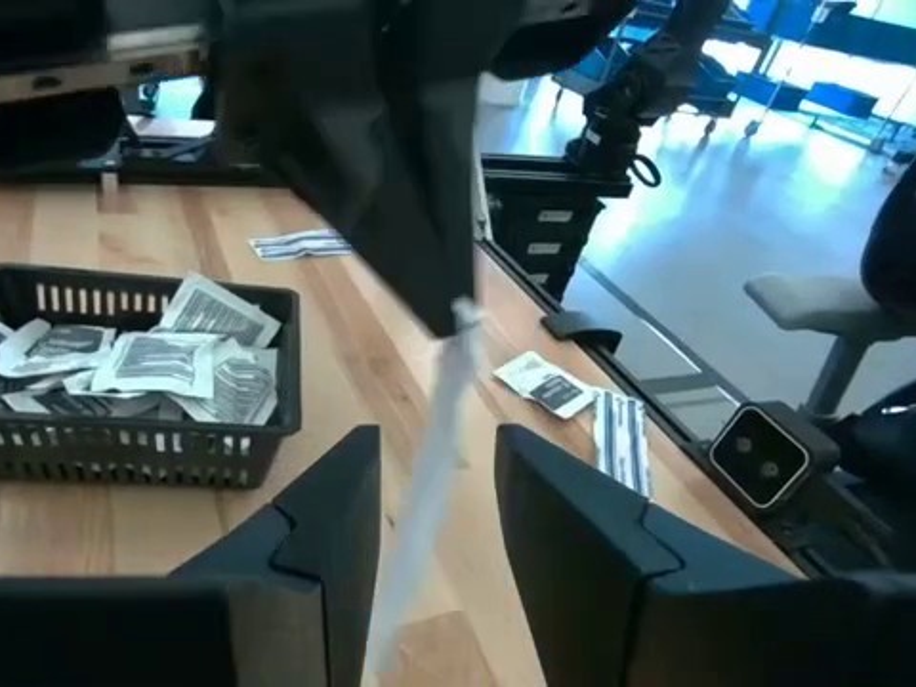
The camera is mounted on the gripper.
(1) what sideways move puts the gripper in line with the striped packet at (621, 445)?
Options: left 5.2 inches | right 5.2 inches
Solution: right 5.2 inches
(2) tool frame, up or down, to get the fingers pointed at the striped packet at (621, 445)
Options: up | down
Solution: down
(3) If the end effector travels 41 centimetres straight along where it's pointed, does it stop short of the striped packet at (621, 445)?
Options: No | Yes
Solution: No
